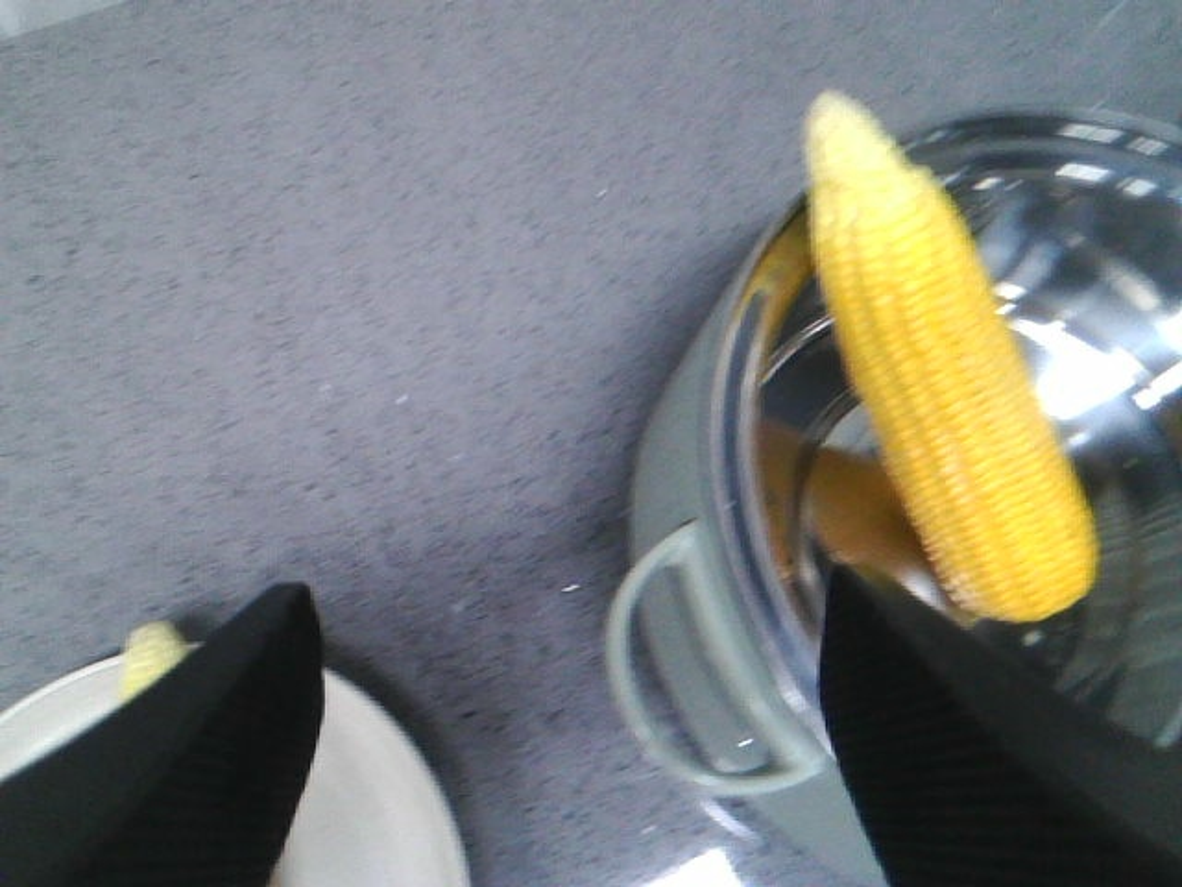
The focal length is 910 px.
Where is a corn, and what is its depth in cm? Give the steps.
Position in the image: (990, 494)
Edge pixels: (857, 389), (1004, 325)
Apparent size = √((1004 - 857)² + (389 - 325)²) = 160 px
Real size ≈ 5.0 cm
Depth = focal length × real size / apparent size = 910 × 5.0 / 160 = 28.4 cm
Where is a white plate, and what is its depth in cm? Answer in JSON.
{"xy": [372, 826], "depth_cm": 32.7}
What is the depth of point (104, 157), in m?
0.436
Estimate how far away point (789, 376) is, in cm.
34.5
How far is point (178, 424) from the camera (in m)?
0.390
